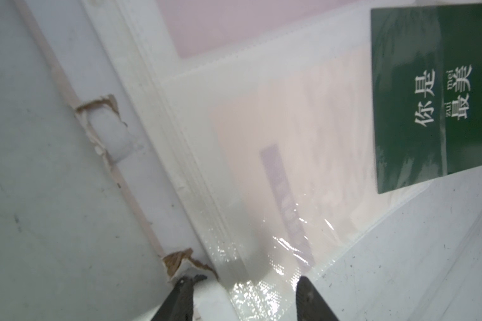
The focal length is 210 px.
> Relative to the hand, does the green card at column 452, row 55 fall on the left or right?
Right, judging by the image.
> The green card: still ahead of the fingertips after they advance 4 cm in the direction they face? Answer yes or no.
yes
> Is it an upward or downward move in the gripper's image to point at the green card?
Go up to aim at the green card.
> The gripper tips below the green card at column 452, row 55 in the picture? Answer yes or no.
Yes.
